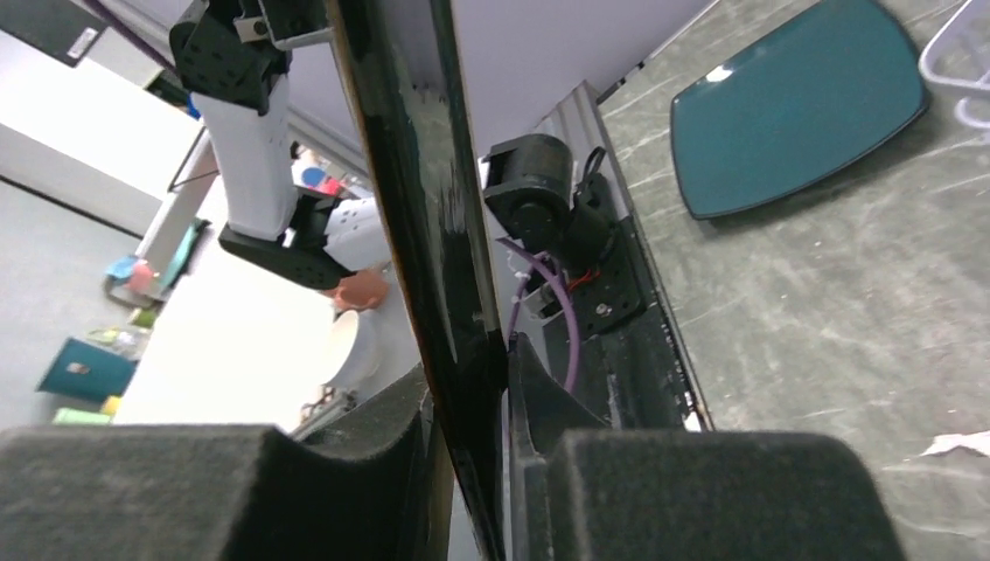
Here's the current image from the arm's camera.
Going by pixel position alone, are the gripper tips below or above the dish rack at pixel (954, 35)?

below

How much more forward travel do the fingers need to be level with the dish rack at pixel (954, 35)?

around 6.5 in

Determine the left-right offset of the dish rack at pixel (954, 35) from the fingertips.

8.8 in right

